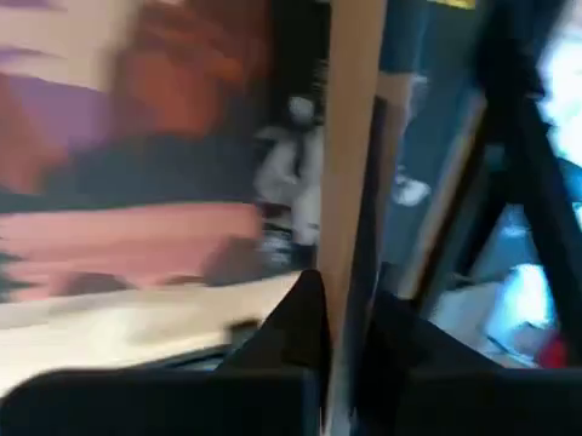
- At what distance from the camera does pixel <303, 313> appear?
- 7.4 centimetres
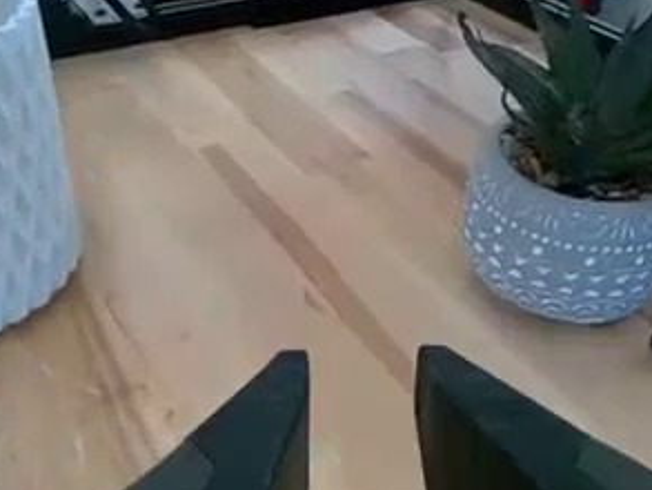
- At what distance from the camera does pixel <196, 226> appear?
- 36.5 centimetres
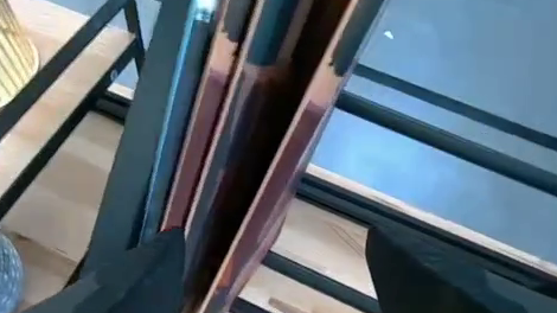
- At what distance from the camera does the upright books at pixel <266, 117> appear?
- 13.4 centimetres
